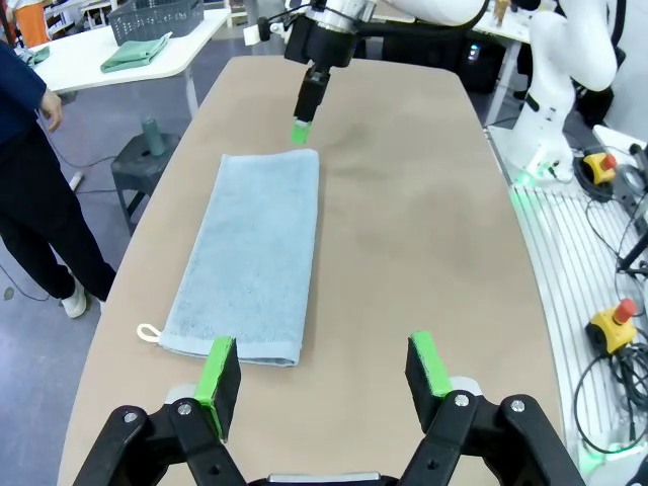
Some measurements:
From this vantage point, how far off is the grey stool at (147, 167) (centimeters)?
roughly 128.1 cm
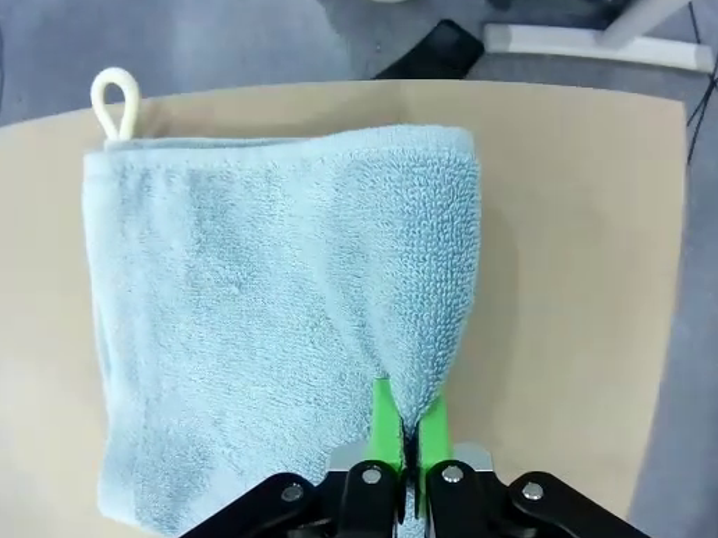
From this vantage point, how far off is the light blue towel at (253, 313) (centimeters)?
roughly 17.5 cm
